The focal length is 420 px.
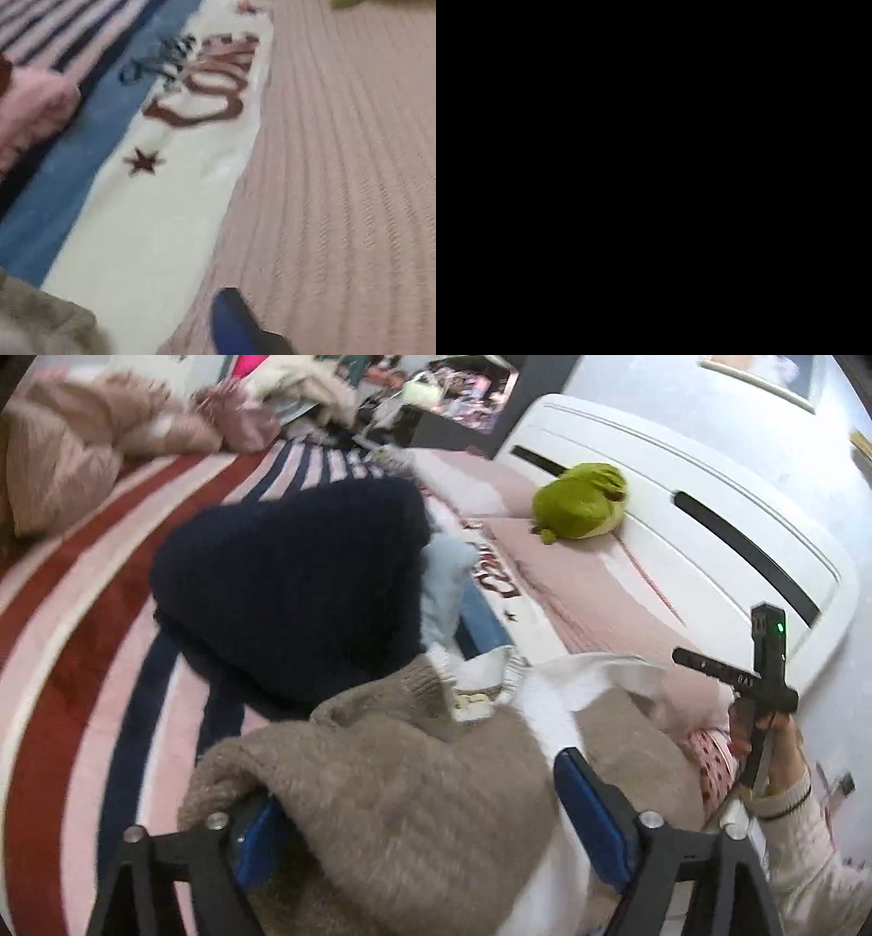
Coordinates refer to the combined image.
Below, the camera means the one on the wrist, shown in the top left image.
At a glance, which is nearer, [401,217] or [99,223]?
[401,217]

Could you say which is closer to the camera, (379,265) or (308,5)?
(379,265)

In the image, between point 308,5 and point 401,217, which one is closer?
point 401,217

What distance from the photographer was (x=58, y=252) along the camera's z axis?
29.1 cm

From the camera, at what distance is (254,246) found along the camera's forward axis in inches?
9.30

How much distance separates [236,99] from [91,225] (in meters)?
0.219

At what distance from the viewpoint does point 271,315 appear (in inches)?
7.44

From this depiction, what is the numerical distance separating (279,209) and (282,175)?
3.5cm

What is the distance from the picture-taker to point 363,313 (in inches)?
6.83

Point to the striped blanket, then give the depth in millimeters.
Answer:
(54, 12), 683 millimeters

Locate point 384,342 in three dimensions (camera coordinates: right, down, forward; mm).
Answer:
(76, 68, 161)

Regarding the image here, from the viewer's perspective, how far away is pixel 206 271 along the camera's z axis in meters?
0.273

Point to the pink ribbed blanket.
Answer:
(413,202)

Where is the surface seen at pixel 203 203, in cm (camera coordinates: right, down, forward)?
(-1.2, 2.1, 33.3)

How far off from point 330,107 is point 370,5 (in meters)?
0.221

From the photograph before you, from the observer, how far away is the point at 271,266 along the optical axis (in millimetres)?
214

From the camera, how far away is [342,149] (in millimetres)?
275

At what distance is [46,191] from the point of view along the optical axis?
0.341 meters

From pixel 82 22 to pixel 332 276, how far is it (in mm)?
604
